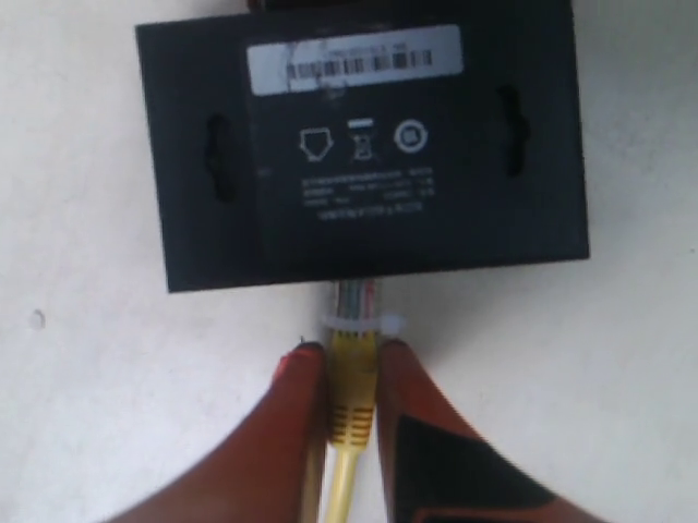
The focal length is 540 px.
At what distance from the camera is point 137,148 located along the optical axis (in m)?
0.13

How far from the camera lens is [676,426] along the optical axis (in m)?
0.13

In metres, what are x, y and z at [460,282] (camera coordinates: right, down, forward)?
(0.027, 0.011, 0.128)

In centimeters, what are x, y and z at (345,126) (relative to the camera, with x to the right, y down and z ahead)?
(0.0, -2.1, 10.1)

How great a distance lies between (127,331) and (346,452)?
0.06m

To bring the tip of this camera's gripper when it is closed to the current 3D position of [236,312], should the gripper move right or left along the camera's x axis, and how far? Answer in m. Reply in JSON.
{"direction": "left", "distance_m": 0.029}

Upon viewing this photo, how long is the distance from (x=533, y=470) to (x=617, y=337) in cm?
3.8

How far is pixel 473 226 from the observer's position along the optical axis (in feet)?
0.34

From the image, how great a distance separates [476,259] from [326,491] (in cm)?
7.1

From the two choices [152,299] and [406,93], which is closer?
[406,93]

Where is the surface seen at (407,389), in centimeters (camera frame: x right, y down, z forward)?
(1.0, 2.6, 9.3)

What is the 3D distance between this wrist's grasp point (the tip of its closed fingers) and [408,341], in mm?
18

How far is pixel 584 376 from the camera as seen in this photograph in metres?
0.13

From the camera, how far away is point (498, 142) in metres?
0.10

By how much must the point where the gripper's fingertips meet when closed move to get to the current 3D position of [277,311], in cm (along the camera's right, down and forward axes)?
(-1.9, -1.4, 1.0)

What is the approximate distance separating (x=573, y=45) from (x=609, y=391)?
82 mm

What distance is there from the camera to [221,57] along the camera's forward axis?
100 millimetres

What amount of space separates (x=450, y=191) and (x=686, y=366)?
78 mm

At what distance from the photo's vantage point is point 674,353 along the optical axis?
129 millimetres

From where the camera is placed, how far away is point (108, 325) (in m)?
0.13

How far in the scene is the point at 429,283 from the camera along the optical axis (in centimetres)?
12.9

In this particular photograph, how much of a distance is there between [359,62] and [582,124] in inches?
2.28

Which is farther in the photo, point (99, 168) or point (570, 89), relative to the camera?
point (99, 168)

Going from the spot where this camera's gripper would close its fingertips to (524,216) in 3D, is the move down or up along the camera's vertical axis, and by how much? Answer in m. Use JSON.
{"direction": "up", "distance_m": 0.036}

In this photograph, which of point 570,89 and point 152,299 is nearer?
point 570,89
